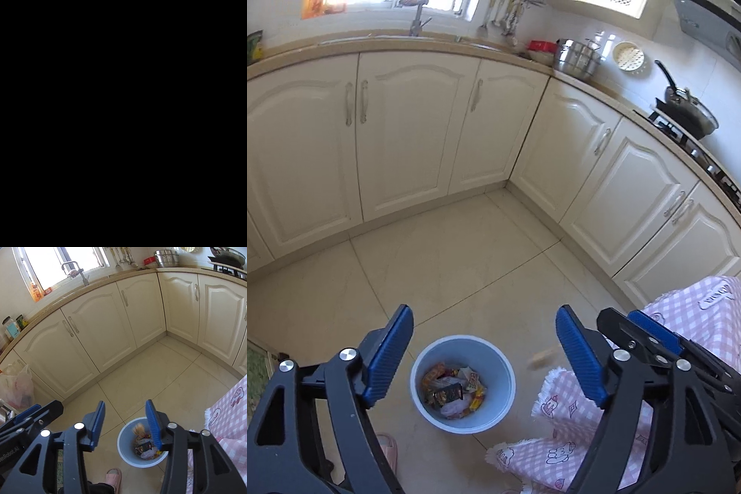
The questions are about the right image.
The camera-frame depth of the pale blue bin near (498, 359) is 0.54 meters.
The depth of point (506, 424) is 0.62 meters.
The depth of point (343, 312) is 0.70 meters.
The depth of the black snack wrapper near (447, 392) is 0.57 meters.
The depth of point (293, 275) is 0.69 meters.
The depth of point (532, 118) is 1.07 meters.
